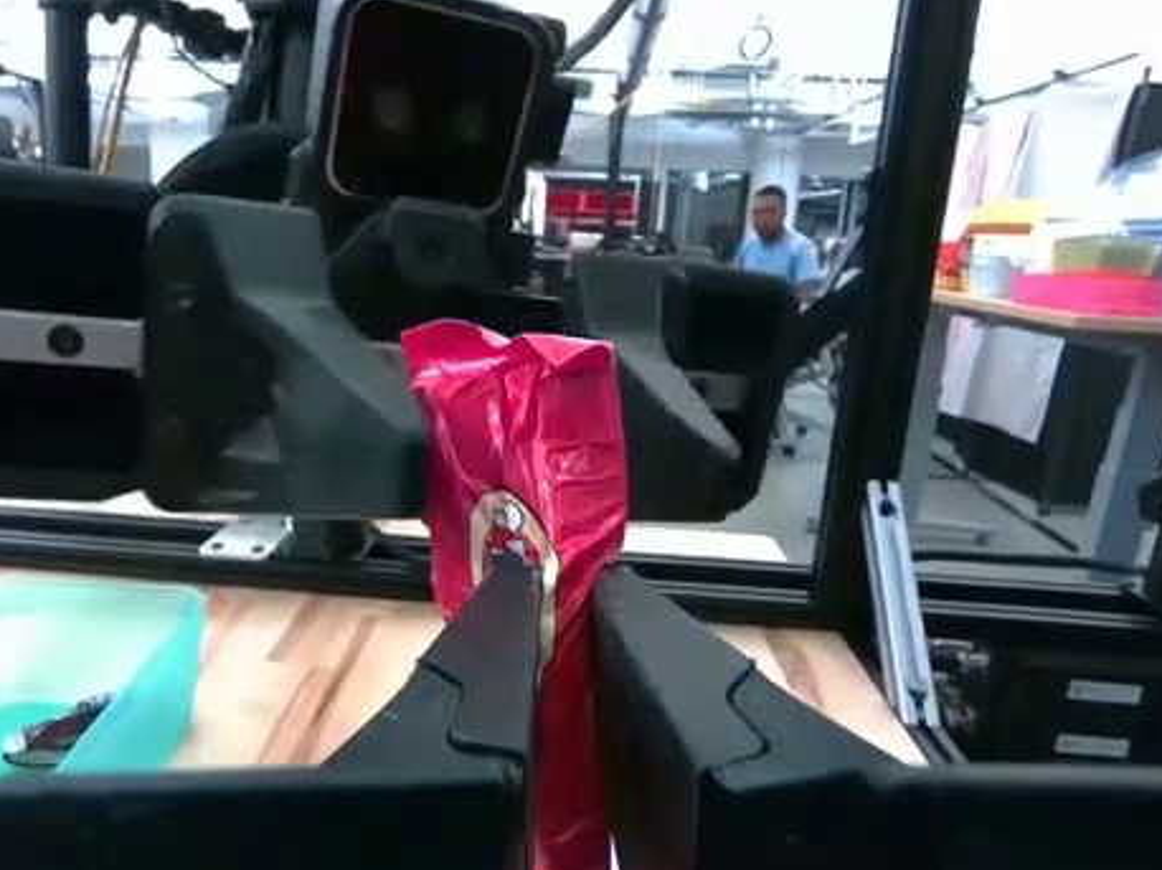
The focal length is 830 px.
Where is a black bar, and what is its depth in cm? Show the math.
Location: (924, 102)
Edge pixels: (861, 314), (923, 324)
Span in pixels = √((923 − 861)² + (324 − 314)²) = 63 px
True span ≈ 3.8 cm
Distance from the camera = focal length × true span / span in pixels = 830 × 3.8 / 63 = 50.1 cm
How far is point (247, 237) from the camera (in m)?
0.14
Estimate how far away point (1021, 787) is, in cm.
3.5
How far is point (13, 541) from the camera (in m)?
0.59
